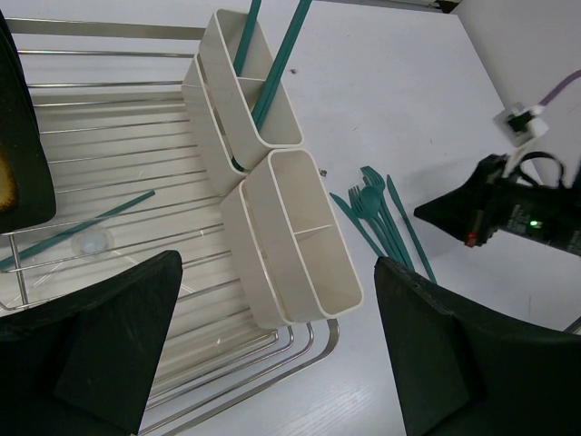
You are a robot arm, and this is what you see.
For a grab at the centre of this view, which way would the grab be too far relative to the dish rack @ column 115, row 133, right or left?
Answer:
Right.
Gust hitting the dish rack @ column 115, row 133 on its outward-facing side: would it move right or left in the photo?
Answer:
Right.
